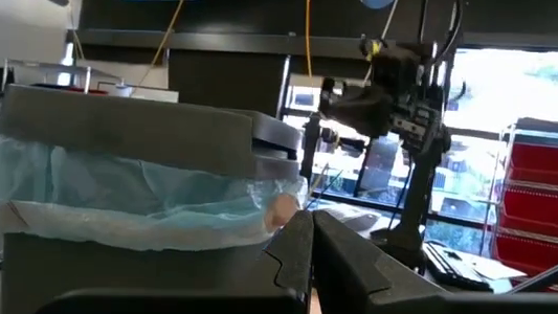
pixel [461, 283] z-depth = 98.0 cm
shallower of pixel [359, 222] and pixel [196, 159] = pixel [196, 159]
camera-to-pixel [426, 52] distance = 48.8 cm
